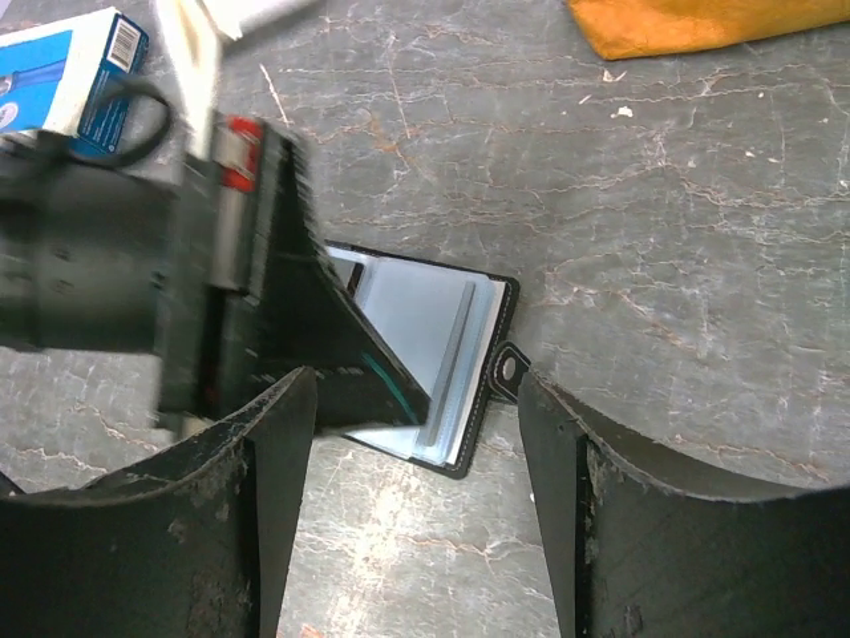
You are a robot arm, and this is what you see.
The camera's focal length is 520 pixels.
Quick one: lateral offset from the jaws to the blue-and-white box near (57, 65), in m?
Estimate: 0.28 meters to the left.
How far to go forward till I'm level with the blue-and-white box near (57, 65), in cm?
Approximately 33 centimeters.
